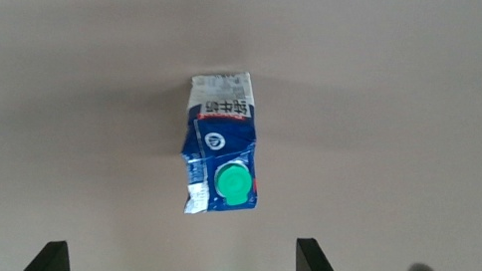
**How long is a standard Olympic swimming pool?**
50 metres.

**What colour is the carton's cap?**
Green.

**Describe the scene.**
A small carton with printed packaging and a screw cap lies on a plain, pale surface. Two dark gripper fingertips show at the bottom edge, and a small dark shape is partly visible near the bottom right corner. The rest of the surface is empty.

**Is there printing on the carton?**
Yes, there is.

**What's the sideways correction so the jaws line up with the cap at pixel (233, 181) (millimeters)? Reply in plain English.**
Compared with the fingertips, the cap at pixel (233, 181) sits off to the side by 34 mm to the right.

